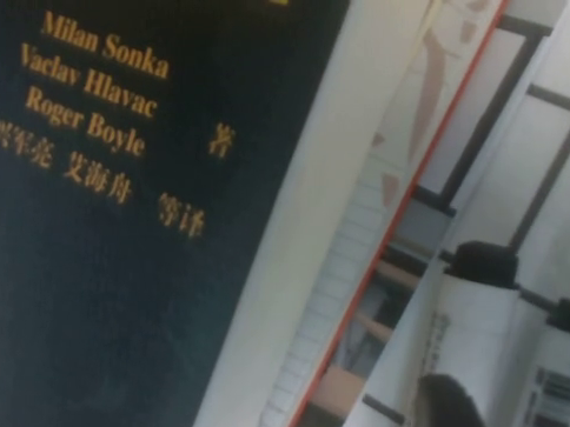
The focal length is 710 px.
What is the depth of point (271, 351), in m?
0.140
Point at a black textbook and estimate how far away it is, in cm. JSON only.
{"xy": [104, 146], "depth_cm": 13.2}
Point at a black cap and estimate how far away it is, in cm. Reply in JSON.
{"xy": [483, 264], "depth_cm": 15.1}
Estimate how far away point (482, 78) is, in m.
0.161
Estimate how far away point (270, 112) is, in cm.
11.7
